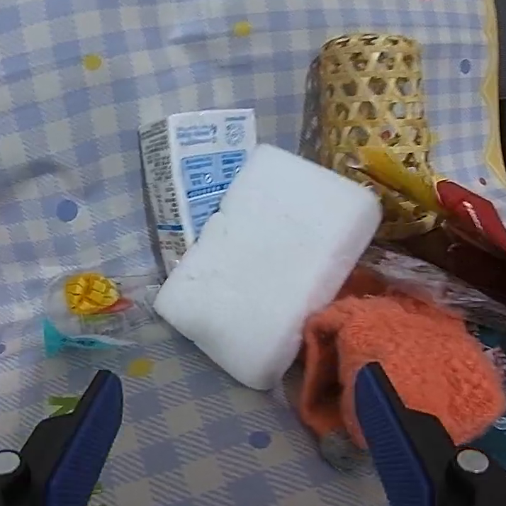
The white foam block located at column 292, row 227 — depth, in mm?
196 mm.
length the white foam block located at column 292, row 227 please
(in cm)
That's around 10.3 cm.
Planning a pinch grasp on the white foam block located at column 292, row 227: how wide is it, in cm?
Just about 7.0 cm.
